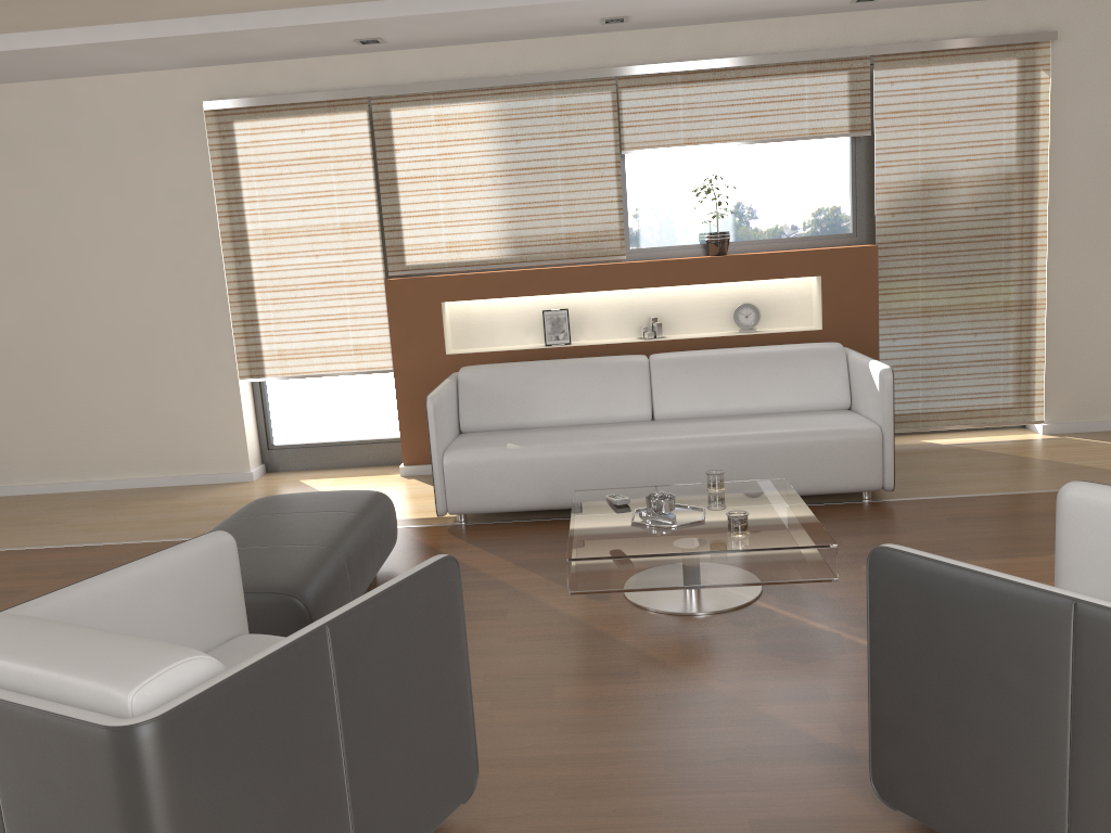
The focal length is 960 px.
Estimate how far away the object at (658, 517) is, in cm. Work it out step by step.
Edges: (635, 512), (675, 518)
True size ≈ 15.1 cm
Size in pixels = √((675 − 635)² + (518 − 512)²) = 40 px
Distance = focal length × true size / size in pixels = 960 × 15.1 / 40 = 362.4 cm
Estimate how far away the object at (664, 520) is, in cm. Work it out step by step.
Edges: (632, 520), (705, 514)
True size ≈ 27.8 cm
Size in pixels = √((705 − 632)² + (520 − 514)²) = 73 px
Distance = focal length × true size / size in pixels = 960 × 27.8 / 73 = 365.6 cm
